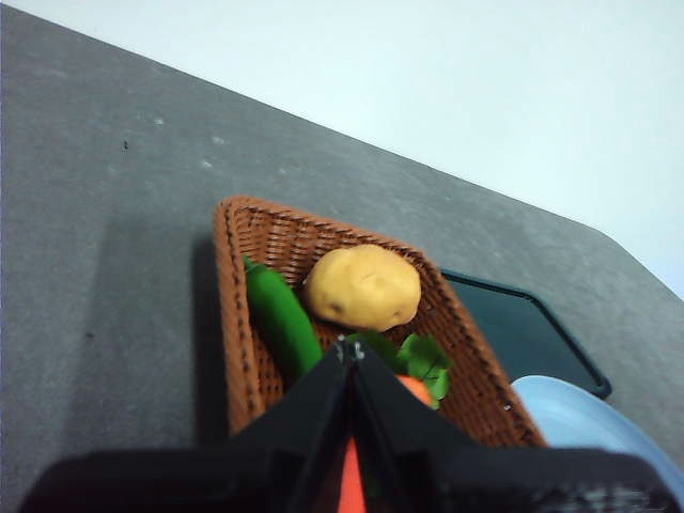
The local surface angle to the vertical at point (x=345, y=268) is 52°.
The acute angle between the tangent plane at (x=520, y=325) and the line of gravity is 89°.
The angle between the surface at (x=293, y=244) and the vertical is 23°.
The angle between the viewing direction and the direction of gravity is 61°.
